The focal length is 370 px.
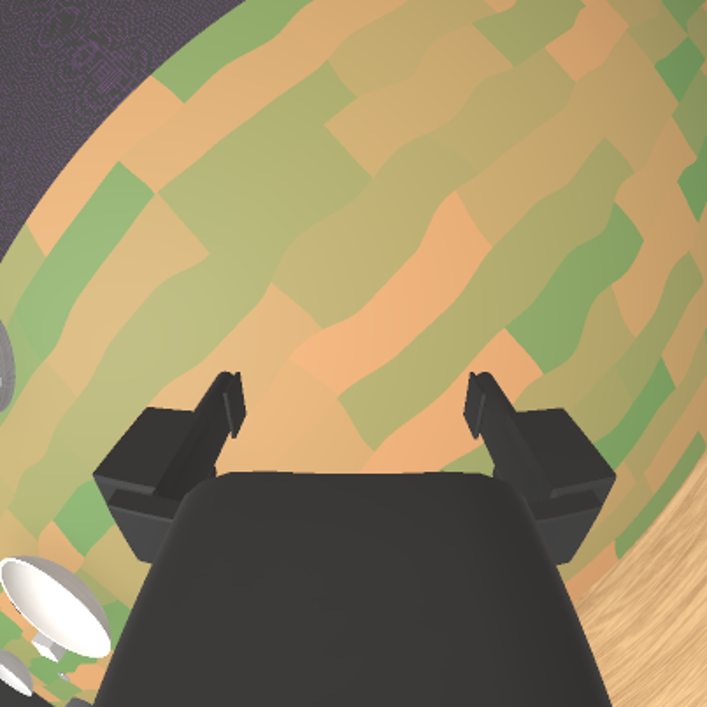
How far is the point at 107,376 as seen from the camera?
0.206m

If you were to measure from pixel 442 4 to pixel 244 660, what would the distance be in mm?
322

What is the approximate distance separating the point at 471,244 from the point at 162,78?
230 mm

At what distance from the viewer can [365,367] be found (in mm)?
217

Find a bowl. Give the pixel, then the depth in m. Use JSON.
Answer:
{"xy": [57, 604], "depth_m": 0.231}

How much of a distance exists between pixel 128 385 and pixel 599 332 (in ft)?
1.047

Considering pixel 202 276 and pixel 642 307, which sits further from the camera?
pixel 642 307

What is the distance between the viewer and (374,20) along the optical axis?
0.177 meters

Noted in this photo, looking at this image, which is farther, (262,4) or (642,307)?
(642,307)

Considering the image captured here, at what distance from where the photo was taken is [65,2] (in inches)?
30.33

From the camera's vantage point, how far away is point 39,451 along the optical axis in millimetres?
211

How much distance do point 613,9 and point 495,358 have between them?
35.8 cm

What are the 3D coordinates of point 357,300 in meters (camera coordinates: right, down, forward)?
(0.002, -0.030, 0.210)

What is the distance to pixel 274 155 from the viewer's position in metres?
0.191

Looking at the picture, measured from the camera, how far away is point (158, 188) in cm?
18.8

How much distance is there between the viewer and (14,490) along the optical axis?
0.215 metres

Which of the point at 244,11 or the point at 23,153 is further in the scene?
the point at 23,153

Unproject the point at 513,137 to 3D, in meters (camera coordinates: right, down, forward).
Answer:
(0.105, -0.137, 0.199)
